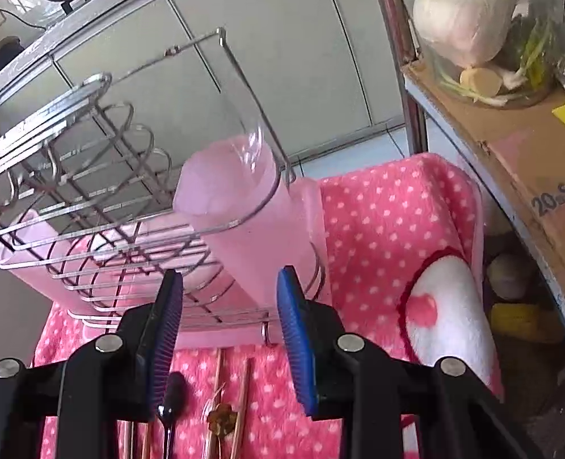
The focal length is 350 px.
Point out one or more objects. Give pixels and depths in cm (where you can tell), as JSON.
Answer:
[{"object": "cabbage bowl", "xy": [483, 1], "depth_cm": 25.0}, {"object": "rack", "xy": [92, 177]}, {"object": "black spoon", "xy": [171, 398]}]

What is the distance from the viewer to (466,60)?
30.7 centimetres

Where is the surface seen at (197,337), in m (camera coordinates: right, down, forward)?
(-0.070, 0.094, 0.284)

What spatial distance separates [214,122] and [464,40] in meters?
0.834

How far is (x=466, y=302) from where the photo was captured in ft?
0.796

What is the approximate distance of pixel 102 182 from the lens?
111.6 cm

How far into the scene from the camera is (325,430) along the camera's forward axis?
0.752 ft

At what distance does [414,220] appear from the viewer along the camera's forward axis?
30.5 cm

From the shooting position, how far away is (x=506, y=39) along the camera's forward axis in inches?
11.07

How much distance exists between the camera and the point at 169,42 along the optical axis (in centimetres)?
79.6

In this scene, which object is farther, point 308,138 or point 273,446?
point 308,138

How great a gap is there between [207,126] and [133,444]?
0.917m

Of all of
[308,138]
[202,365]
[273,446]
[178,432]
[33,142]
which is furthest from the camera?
[308,138]

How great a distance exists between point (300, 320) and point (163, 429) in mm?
258

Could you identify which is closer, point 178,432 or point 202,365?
point 178,432

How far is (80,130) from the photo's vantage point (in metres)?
0.945

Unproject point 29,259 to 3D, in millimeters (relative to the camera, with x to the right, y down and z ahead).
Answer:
(-209, 32, 237)

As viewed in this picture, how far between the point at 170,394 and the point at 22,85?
1.033 m
